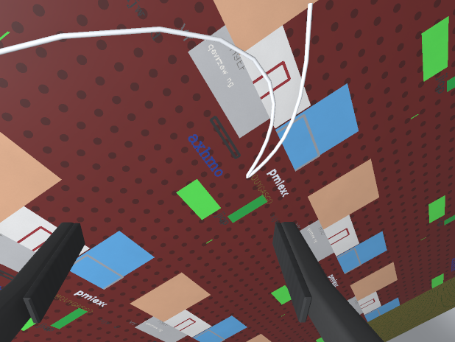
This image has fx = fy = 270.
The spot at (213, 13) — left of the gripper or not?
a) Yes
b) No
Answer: b
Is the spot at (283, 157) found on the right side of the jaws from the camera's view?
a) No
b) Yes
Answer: b
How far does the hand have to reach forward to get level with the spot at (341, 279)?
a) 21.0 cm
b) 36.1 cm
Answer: a
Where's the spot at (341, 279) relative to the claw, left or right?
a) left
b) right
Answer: b
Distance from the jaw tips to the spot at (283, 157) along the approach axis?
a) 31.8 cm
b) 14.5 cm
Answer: b
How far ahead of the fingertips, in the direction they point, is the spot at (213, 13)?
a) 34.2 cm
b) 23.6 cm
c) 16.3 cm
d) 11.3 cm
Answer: d
